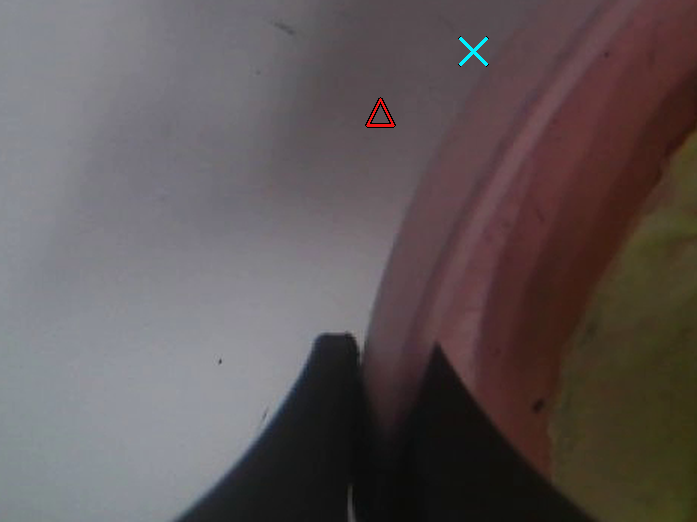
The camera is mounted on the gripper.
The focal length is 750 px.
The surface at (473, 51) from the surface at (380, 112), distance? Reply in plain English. ~3.1 cm
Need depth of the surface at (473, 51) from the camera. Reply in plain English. Maybe 20.6 cm.
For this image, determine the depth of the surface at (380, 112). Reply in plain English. It's about 20.6 cm away.
